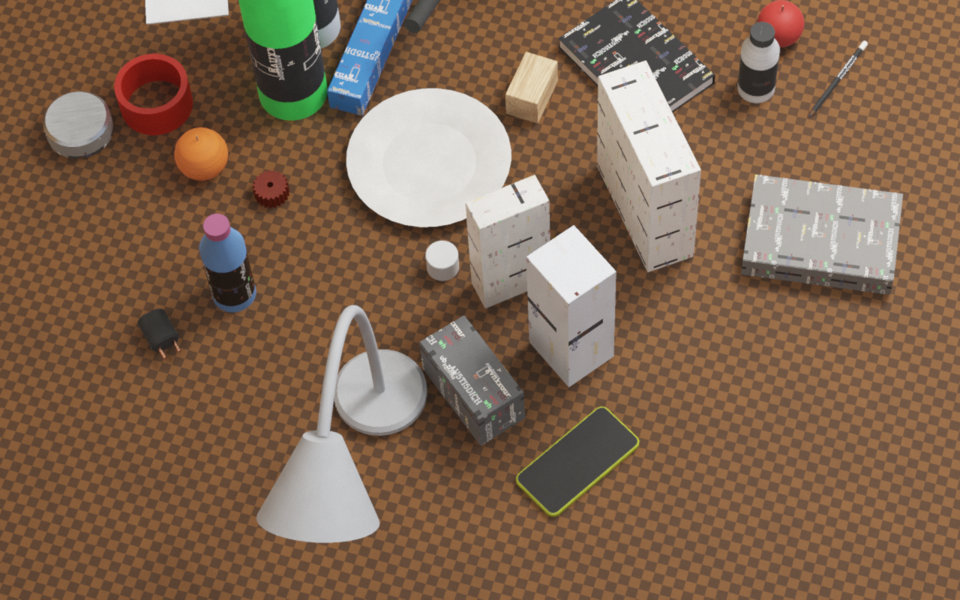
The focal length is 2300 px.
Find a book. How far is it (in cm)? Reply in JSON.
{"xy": [634, 43], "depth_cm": 293.4}
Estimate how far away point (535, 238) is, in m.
2.684
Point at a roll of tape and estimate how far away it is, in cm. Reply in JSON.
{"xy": [144, 75], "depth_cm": 294.0}
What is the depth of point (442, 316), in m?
2.770
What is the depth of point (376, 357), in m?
2.616
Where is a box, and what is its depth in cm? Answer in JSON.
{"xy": [571, 305], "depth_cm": 254.9}
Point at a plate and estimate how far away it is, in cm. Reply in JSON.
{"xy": [427, 156], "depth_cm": 288.0}
